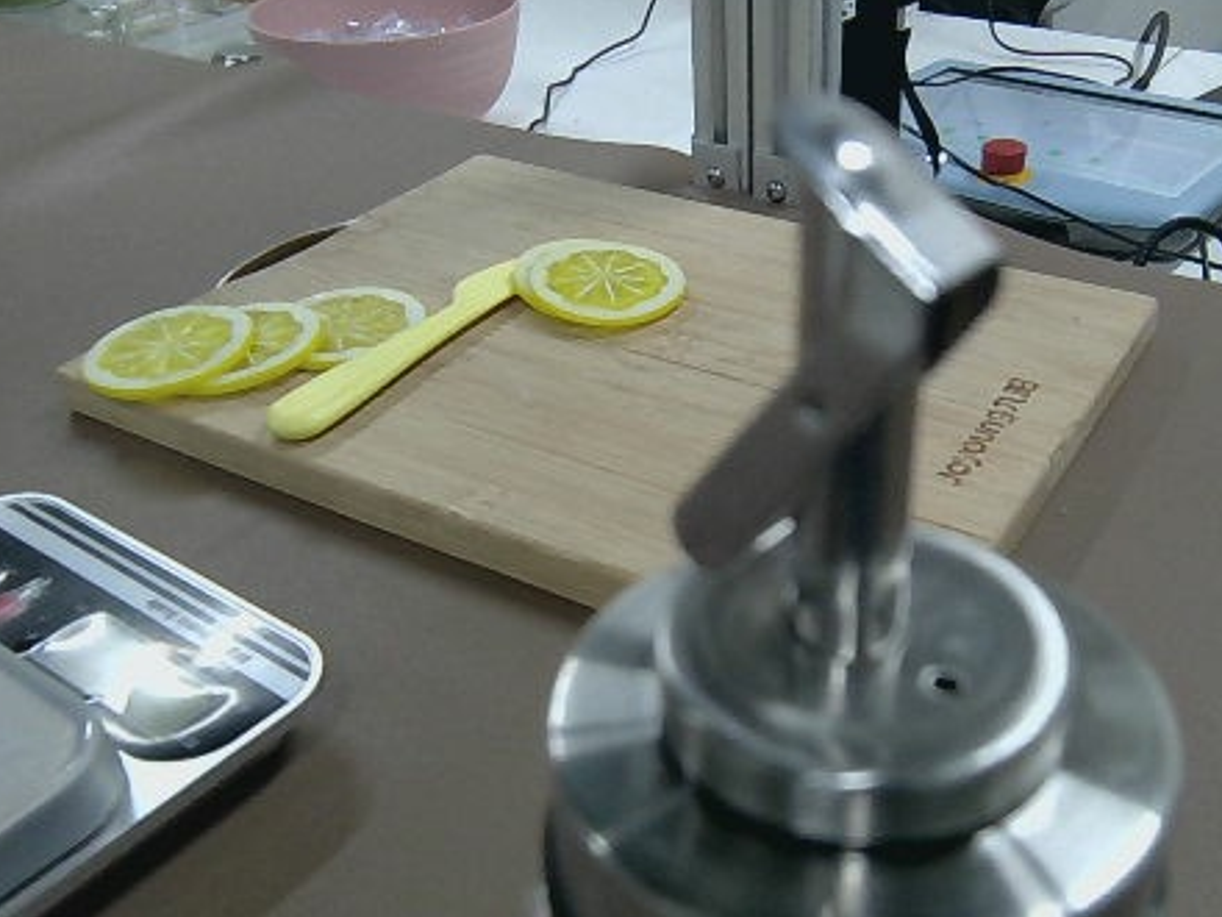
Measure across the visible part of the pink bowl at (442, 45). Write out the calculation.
Real span ≈ 19.4 cm
Opposite edges: (250, 8), (513, 52)
Span in the image = sqrt((513 - 250)^2 + (52 - 8)^2) = 267 px
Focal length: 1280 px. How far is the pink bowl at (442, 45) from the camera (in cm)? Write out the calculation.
Depth = focal length * real span / span in the image = 1280 * 19.4 / 267 = 93.0 cm
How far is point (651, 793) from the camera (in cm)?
9.6
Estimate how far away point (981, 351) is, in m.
0.45
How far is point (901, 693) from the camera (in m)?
0.10
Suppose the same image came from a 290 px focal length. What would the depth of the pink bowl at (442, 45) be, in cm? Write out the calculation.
Depth = focal length * real span / span in the image = 290 * 19.4 / 267 = 21.1 cm
